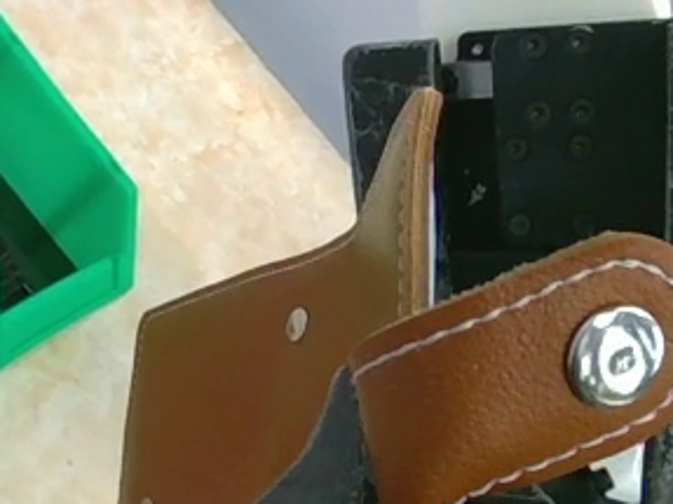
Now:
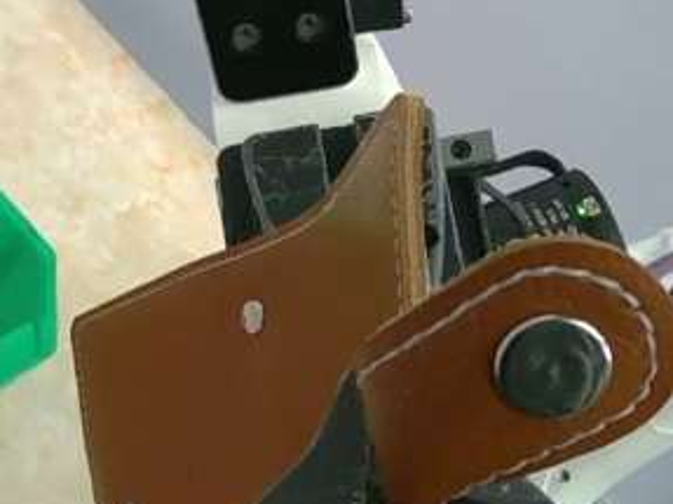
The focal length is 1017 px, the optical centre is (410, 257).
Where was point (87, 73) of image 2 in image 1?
[164, 12]
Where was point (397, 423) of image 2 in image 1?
on the gripper
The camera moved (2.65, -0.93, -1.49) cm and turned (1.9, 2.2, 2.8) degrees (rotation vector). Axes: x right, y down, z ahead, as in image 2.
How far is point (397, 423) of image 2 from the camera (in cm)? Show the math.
In image 1: it moves with the camera, so can't triangulate
Depth ≈ 9.5 cm
